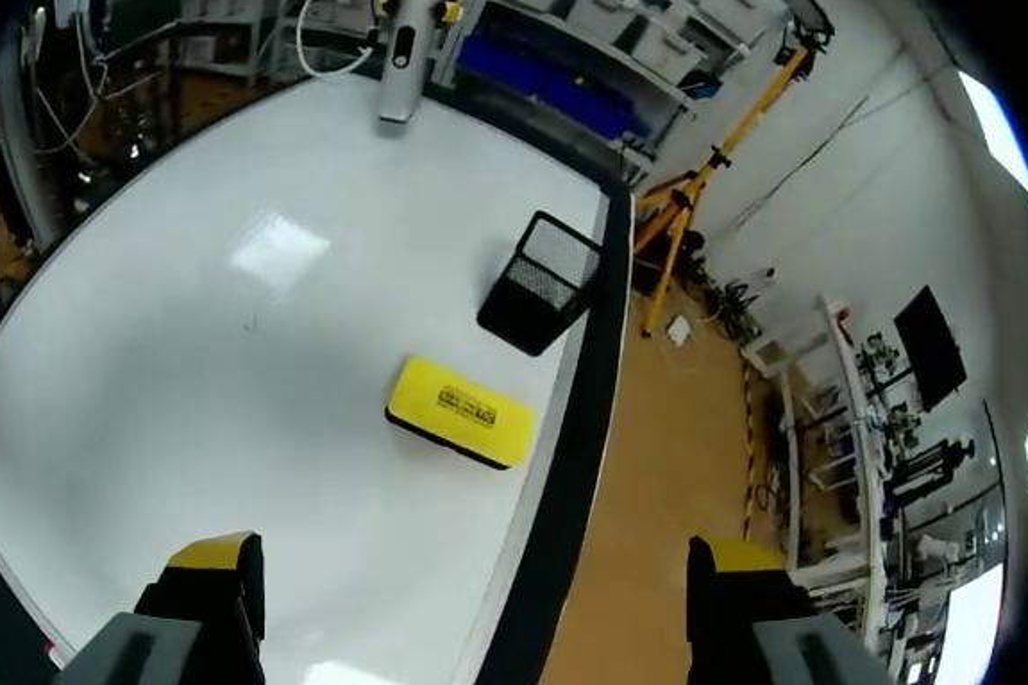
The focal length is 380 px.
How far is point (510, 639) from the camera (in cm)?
23.7
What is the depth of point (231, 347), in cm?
25.6
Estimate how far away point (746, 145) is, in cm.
148.4
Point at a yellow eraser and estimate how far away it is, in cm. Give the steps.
Location: (437, 405)
Opposite edges: (397, 384), (530, 446)
Span in pixels = √((530 − 397)² + (446 − 384)²) = 147 px
Actual span ≈ 11.1 cm
Depth = focal length × actual span ÷ span in pixels = 380 × 11.1 ÷ 147 = 28.7 cm
